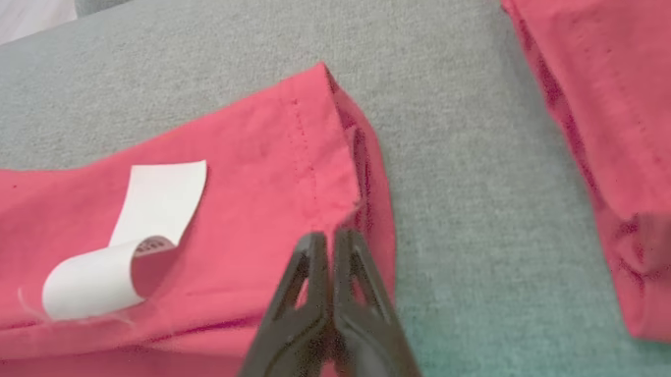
Which is at less depth: point x=478, y=315 or point x=500, y=188? Return JSON. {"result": "point x=478, y=315"}
Point x=625, y=170 from point x=646, y=290, distance, in mm? Return JSON. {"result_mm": 28}
Is it point x=625, y=170 or point x=227, y=204 that's closer to the camera? Return JSON. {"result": "point x=625, y=170"}
Tell me the distance from the camera to point x=270, y=70. Use mm. Return JSON. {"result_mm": 211}
Could you check which is nearer to the camera, point x=27, y=229 or point x=646, y=290? Return JSON. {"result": "point x=646, y=290"}
Could you work out the distance between point x=227, y=204 and point x=500, y=188, in mm? Return JSON. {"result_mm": 81}
If you measured straight from point x=270, y=70 to point x=478, y=315 with a ruler, what would you get, in mm? Return JSON. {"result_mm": 136}
